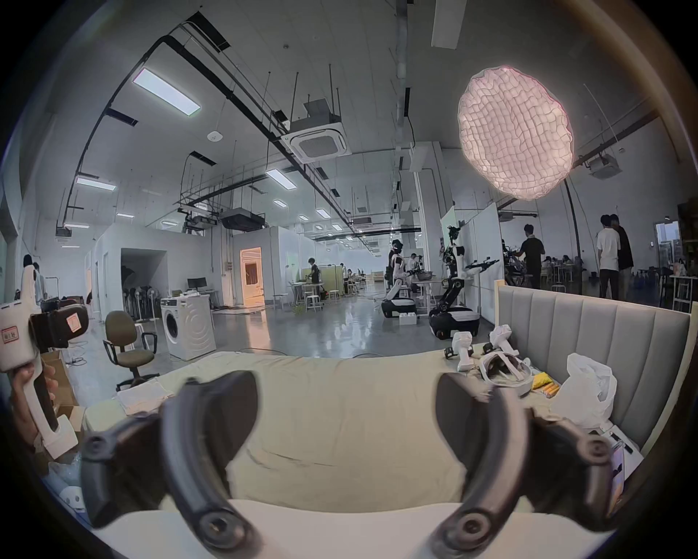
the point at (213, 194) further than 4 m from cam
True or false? true
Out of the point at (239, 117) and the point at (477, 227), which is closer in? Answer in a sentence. It's the point at (477, 227).
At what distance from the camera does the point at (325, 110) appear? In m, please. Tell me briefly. Approximately 4.06 m.
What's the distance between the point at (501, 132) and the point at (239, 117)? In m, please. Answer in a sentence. That's roughly 5.68 m.
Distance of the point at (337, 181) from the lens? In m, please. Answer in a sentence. The camera is 7.89 m from the point at (337, 181).
